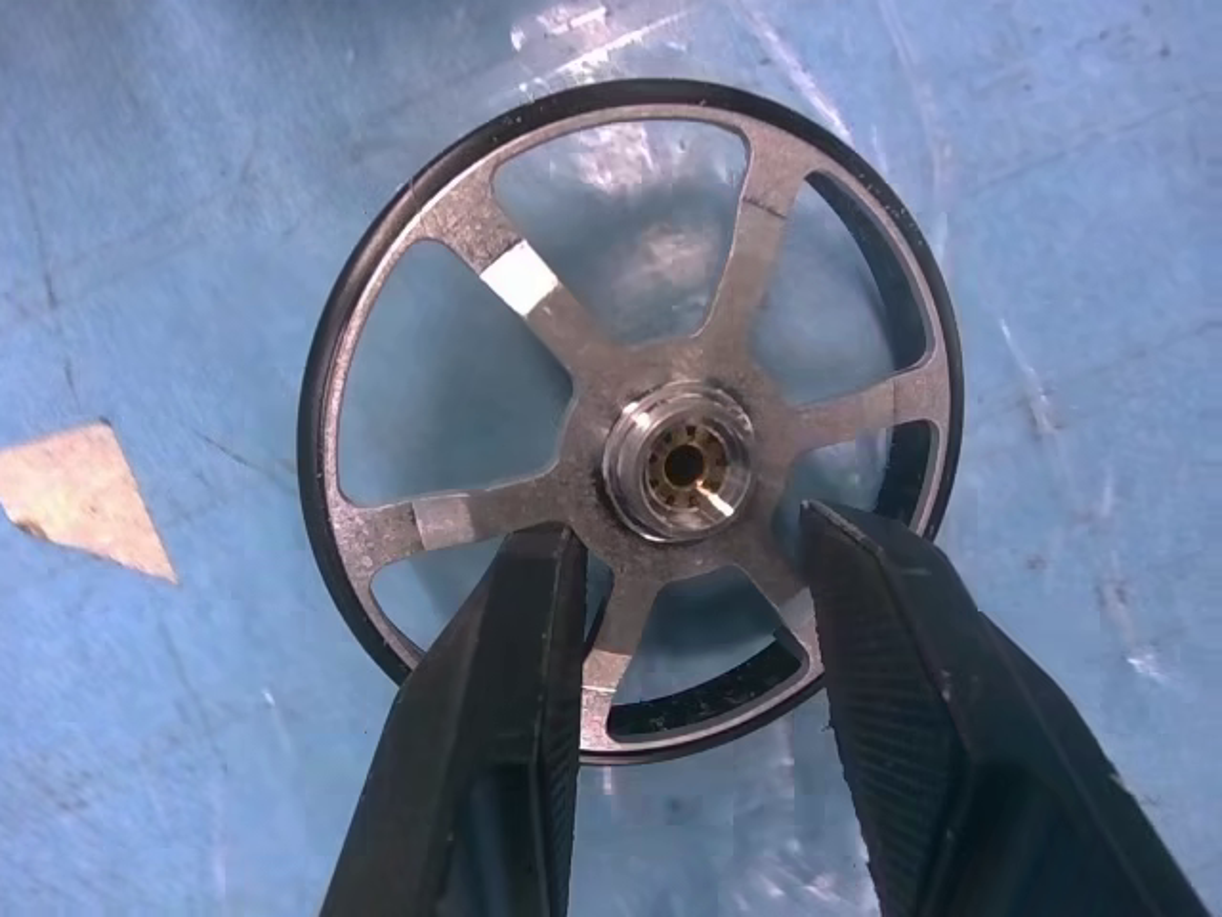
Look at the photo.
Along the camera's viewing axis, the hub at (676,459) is 89 mm out.
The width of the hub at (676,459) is 17 mm.
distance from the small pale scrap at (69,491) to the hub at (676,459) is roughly 109 mm
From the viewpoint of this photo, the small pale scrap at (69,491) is 128 mm away.
